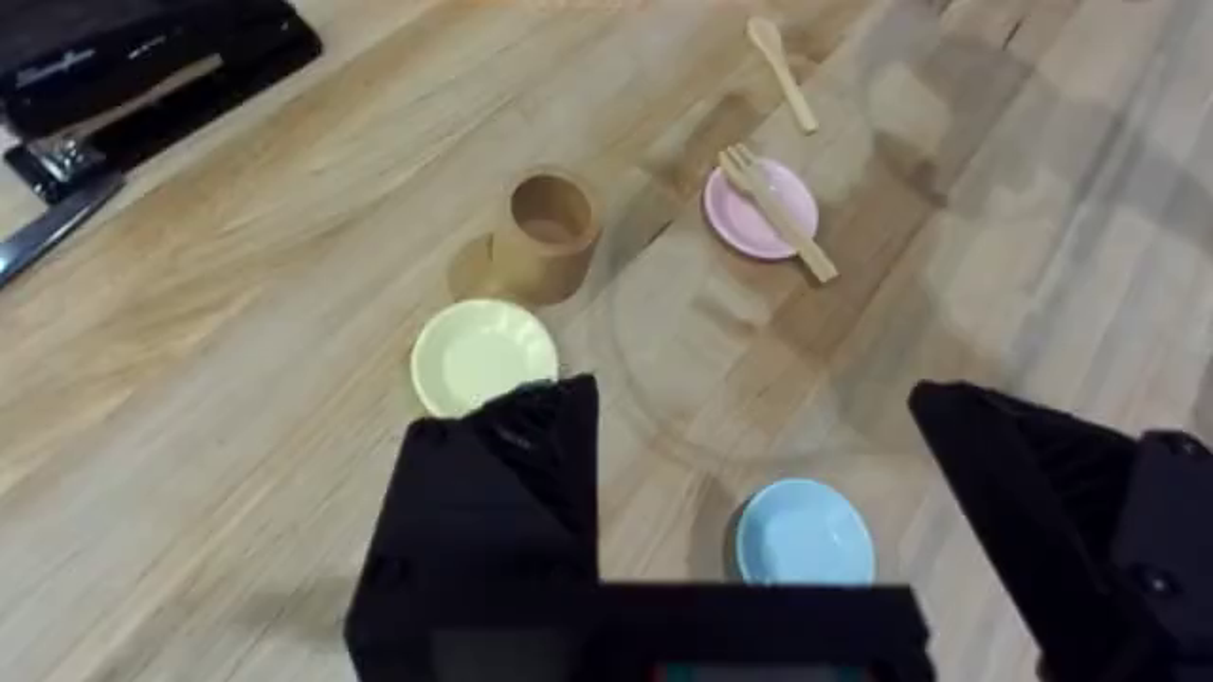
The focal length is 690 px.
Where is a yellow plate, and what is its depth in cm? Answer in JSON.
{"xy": [486, 347], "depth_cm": 39.1}
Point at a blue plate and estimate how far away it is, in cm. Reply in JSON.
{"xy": [802, 531], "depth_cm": 38.3}
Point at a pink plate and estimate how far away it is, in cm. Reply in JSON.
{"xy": [743, 228], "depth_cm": 45.7}
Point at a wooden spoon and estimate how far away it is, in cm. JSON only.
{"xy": [760, 27], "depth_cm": 54.0}
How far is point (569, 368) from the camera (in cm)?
40.0
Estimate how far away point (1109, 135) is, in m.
0.576
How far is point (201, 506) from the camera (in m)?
0.335
